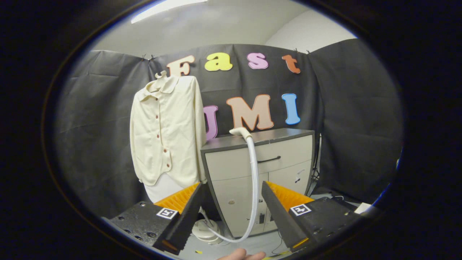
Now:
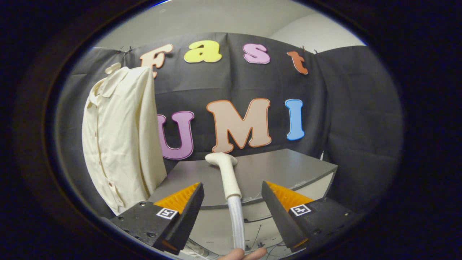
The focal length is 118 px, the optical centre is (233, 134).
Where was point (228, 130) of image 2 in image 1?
[242, 117]
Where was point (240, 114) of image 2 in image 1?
[249, 106]
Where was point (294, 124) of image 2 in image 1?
[290, 112]
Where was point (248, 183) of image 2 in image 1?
[257, 138]
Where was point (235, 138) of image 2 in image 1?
[247, 122]
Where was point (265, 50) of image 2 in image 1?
[263, 57]
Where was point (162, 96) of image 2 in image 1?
hidden
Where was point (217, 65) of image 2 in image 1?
[230, 72]
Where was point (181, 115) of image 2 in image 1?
[209, 108]
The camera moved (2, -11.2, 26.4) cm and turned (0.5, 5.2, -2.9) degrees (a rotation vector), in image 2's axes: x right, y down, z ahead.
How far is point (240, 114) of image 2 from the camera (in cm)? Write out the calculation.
In image 1: (249, 106)
Lens distortion: too large to triangulate
Depth by eye: about 61.2 cm
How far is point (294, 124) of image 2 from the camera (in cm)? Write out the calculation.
In image 1: (290, 112)
Lens distortion: too large to triangulate
Depth by eye: about 69.5 cm
